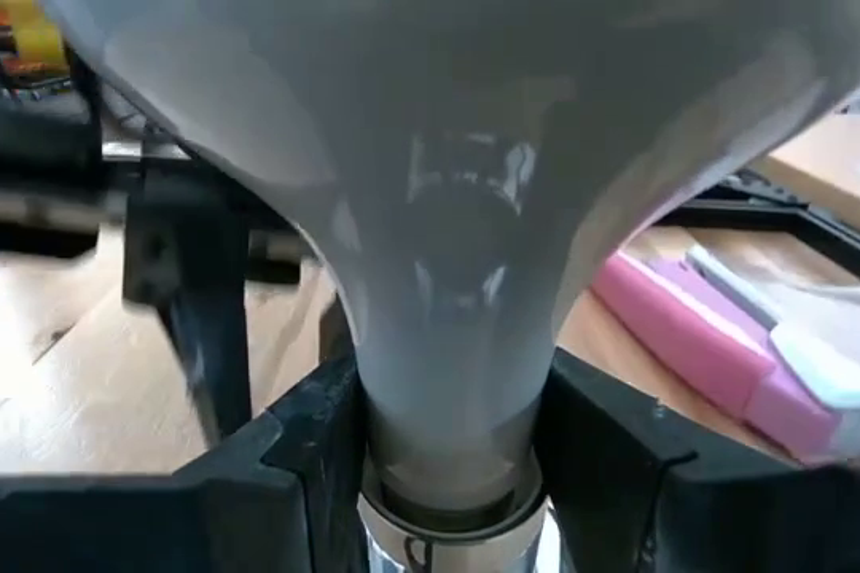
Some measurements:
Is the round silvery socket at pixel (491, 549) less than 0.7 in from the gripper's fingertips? No
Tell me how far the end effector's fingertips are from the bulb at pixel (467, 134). 64 mm
